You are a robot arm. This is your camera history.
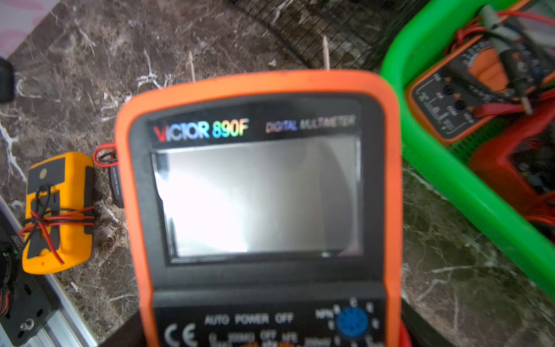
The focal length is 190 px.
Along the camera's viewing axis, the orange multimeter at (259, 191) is 56 millimeters out.
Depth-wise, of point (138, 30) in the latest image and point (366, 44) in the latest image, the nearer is point (366, 44) in the latest image.
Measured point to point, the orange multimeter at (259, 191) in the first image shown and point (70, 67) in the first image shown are 448 millimeters apart.
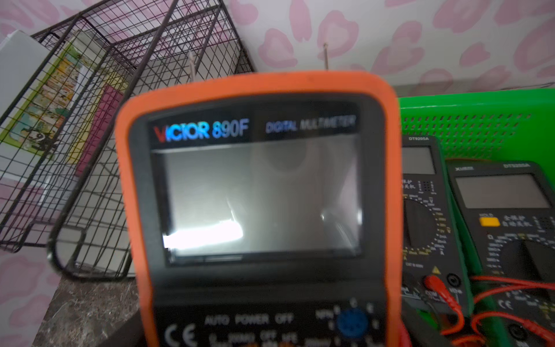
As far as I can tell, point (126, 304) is 372 millimeters from the camera.
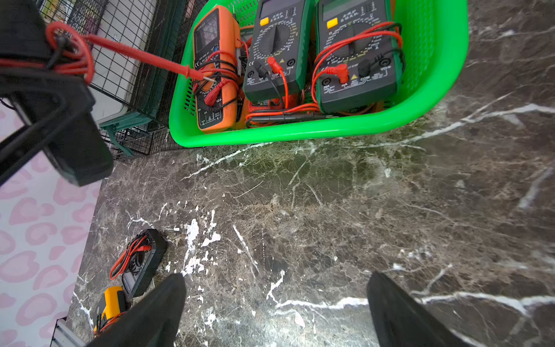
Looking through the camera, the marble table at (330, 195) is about 268 millimeters away.
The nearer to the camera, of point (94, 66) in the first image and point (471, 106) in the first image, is point (471, 106) in the first image.
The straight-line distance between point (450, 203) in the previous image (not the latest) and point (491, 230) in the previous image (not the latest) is 38 millimeters.
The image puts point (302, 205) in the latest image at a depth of 285 millimeters.
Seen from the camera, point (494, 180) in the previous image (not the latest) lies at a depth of 200 millimeters.
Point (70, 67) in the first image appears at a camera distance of 315 millimeters.
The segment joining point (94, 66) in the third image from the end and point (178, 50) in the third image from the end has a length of 143 millimeters.
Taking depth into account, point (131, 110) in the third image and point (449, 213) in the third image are 430 millimeters apart.
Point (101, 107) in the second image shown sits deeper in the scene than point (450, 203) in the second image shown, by 116 millimeters.
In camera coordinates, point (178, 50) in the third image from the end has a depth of 296 millimeters.
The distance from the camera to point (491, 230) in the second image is 181 millimeters.
